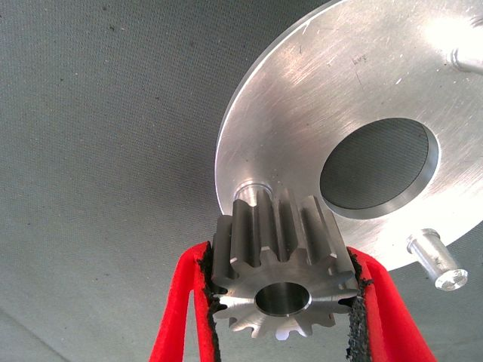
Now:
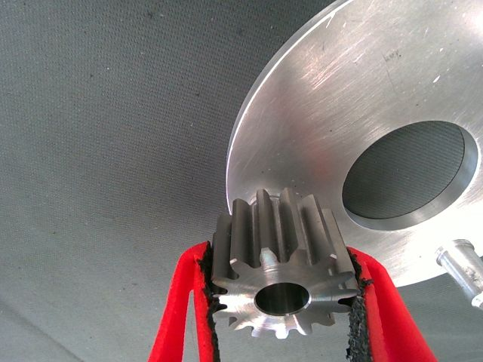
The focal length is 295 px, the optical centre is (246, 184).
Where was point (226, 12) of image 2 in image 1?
[179, 27]
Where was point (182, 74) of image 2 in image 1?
[142, 79]
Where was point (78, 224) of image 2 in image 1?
[52, 215]
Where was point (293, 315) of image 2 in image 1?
moved
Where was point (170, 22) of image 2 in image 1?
[130, 34]
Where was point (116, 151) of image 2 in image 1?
[86, 148]
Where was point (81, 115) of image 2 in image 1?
[53, 115]
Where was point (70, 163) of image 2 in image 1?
[44, 158]
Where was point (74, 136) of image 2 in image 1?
[47, 133]
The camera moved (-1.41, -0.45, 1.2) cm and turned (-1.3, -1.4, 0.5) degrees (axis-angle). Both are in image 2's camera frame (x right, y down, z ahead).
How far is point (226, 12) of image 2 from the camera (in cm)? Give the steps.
Same point in image 1: (179, 27)
Lens distortion: small
Without the rotation = (179, 27) rotated by (1.3, 1.4, -0.5) degrees = (184, 20)
Disparity in x = 184 - 226 = -42 px
Pixels from centre = 184 - 246 = -62 px
Depth = (focal length * move right - pixels from centre * move ahead) / disparity = (295 * (-1.41) - (-62) * 1.2) / (-42) = (-415.95 - (-74.4)) / (-42) = -341.55 / (-42) = 8.1 cm
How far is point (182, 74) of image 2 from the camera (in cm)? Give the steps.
Same point in image 1: (142, 79)
Lens distortion: small
Without the rotation = (142, 79) rotated by (1.3, 1.4, -0.5) degrees = (148, 73)
Disparity in x = 148 - 182 = -34 px
Pixels from centre = 148 - 246 = -98 px
Depth = (focal length * move right - pixels from centre * move ahead) / disparity = (295 * (-1.41) - (-98) * 1.2) / (-34) = (-415.95 - (-117.6)) / (-34) = -298.35 / (-34) = 8.8 cm
